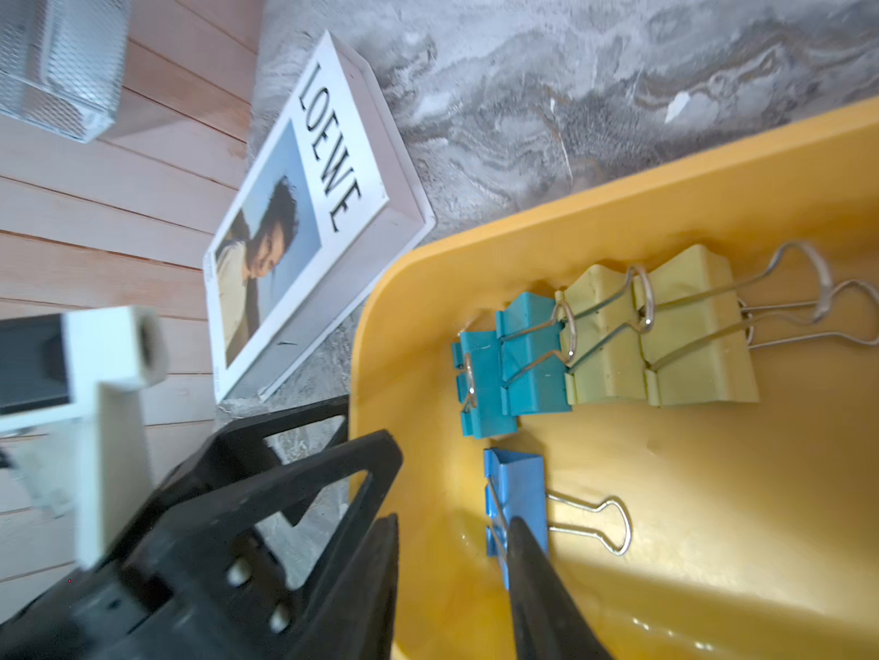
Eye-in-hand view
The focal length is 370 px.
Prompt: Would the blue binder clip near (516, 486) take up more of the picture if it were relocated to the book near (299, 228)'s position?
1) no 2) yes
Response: 1

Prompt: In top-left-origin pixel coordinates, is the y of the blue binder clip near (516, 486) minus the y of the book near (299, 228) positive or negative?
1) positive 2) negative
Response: 1

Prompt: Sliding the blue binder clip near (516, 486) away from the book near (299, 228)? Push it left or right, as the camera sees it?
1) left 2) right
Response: 2

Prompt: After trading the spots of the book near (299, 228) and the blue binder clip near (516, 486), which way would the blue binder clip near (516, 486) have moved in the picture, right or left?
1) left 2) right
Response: 1

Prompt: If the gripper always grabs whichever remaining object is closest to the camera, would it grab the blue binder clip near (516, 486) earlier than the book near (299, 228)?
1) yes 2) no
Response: 1

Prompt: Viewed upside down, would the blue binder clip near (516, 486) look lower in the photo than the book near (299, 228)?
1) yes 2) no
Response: 2

